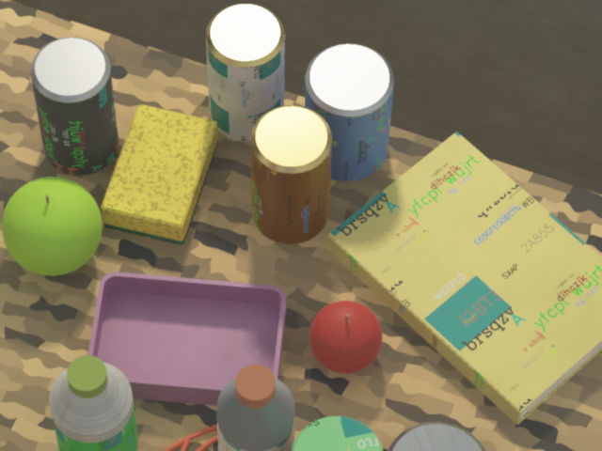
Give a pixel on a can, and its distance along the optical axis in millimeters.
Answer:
(244, 68), 1750 millimeters

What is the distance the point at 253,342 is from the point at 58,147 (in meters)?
0.238

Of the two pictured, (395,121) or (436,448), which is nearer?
(436,448)

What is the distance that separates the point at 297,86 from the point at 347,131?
0.773 meters

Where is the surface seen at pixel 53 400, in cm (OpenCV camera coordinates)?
(-18.9, 13.4, 161.0)

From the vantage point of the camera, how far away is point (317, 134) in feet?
5.614

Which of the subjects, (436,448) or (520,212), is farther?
(520,212)

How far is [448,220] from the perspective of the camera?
5.859ft

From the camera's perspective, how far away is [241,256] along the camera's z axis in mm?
1792

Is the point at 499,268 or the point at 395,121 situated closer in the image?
the point at 499,268

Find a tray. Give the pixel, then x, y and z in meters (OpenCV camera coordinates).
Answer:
(185, 334), at (-0.096, 0.090, 1.750)

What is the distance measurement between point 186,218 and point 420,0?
610mm

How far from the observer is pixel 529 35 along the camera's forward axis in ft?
7.457

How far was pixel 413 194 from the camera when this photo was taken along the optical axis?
5.901 ft

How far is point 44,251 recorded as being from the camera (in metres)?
1.725

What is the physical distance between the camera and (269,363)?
1.737 metres

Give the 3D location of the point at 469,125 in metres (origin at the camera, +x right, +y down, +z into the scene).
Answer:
(0.197, -0.117, 2.457)

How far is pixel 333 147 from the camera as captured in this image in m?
1.784

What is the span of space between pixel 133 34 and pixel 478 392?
3.215 feet
